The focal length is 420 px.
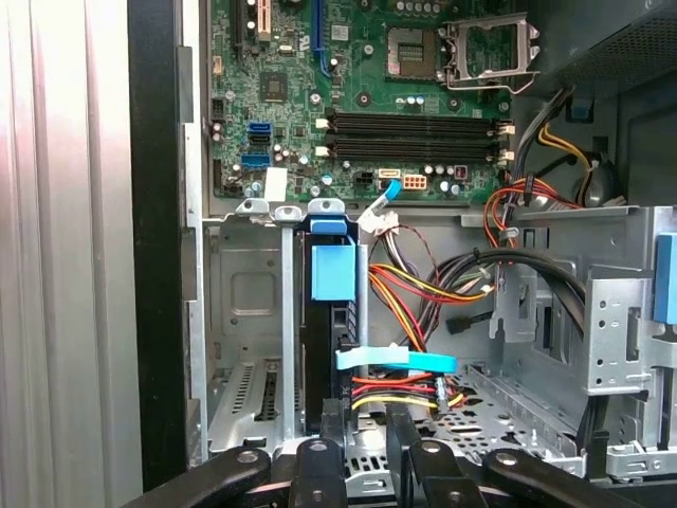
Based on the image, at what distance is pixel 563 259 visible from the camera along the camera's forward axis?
28.5cm

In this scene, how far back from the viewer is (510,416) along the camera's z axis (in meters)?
0.280

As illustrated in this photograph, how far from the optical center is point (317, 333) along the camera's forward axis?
0.204m

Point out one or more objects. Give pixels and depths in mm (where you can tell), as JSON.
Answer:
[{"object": "thin blue cable", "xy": [397, 360]}, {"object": "disk", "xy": [329, 319], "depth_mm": 205}]

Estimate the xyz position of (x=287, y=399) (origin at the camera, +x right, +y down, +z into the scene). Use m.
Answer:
(-0.025, 0.068, 0.204)

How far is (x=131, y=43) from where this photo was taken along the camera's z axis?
0.546 ft

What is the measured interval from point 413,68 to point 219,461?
0.323 metres

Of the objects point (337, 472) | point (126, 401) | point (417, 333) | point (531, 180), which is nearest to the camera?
point (337, 472)

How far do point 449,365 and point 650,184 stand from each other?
0.858 ft

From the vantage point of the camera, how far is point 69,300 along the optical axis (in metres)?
0.336

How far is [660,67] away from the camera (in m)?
0.297

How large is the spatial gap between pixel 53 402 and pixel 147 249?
260mm

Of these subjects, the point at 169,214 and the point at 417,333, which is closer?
the point at 169,214

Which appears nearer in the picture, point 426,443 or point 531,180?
point 426,443

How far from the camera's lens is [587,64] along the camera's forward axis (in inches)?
11.48

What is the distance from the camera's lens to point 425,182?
1.096ft

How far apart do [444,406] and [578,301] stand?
0.120 meters

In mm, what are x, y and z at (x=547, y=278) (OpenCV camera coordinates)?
(141, 13, 280)
